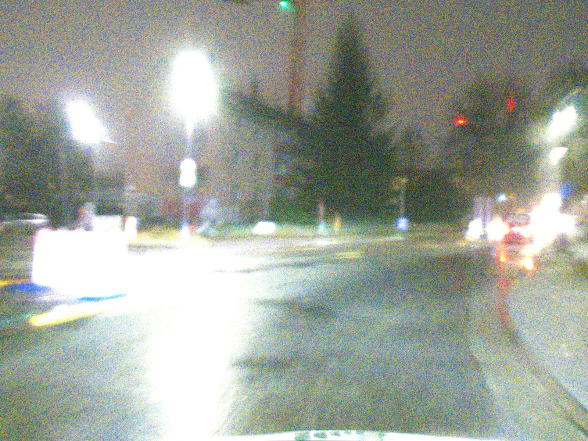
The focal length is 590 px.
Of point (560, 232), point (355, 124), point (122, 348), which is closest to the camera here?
point (122, 348)

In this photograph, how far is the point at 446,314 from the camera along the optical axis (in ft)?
29.8

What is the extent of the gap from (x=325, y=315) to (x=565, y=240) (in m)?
30.7

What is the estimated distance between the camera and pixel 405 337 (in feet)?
23.6

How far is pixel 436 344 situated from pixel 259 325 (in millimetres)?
2292

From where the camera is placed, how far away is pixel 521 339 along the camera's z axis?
740cm

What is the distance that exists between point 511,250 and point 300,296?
1393 inches

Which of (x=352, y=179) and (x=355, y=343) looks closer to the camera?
(x=355, y=343)

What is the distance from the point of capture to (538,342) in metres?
7.17

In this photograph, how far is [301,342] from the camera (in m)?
6.87

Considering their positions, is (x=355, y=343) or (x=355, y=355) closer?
(x=355, y=355)

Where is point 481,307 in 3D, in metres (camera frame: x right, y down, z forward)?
(3.29, 1.45, 10.34)

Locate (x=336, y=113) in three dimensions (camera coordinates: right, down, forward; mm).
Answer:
(3791, -9047, 52358)

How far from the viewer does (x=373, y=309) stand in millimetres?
9296

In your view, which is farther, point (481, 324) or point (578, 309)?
point (578, 309)

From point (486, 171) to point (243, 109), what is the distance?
26.9 metres

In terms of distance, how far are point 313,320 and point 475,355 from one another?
2.45 meters

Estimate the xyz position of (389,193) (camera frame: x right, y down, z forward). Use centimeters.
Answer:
(864, -233, 5342)

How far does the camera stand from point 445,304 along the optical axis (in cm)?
1003

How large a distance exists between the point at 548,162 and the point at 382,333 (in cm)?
3191

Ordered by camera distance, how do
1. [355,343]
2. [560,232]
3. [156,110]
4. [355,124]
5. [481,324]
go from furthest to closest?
[355,124] > [156,110] > [560,232] > [481,324] > [355,343]

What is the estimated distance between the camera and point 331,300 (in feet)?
33.2

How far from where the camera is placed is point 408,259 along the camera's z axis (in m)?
20.0
